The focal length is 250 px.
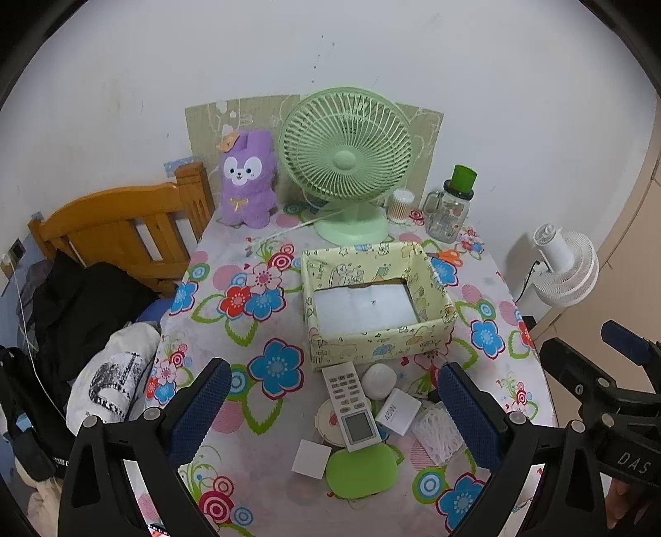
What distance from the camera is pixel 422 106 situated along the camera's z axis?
44.0cm

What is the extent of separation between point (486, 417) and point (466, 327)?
402 mm

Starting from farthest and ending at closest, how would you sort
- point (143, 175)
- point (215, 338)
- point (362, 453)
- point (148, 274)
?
point (148, 274), point (143, 175), point (215, 338), point (362, 453)

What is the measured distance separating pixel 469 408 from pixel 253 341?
35.5 centimetres

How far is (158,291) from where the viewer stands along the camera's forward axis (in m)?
0.821

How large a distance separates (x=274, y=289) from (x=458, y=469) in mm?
431

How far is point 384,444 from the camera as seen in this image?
11.31 inches

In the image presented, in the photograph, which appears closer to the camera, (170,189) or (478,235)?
(170,189)

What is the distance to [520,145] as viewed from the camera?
1.568 feet

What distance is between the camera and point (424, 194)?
0.632m

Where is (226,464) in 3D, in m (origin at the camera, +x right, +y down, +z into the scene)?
(-0.143, 0.236, 0.259)

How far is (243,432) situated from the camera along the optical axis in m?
0.292

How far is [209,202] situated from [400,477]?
700mm

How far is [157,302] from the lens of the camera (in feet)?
2.451

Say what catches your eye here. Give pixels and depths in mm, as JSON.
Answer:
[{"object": "small white square", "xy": [311, 459], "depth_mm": 259}, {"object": "white charger block", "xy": [399, 413], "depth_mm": 299}, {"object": "green oval case", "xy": [362, 469], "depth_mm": 265}, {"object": "green desk fan", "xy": [345, 165], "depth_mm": 352}, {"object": "pale yellow patterned box", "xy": [430, 285], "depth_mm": 373}, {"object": "white remote", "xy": [351, 407], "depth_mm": 302}]

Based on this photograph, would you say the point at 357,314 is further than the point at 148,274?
No

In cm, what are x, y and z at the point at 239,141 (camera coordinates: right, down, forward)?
(-20.4, -32.3, 46.1)

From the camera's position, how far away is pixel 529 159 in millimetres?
506
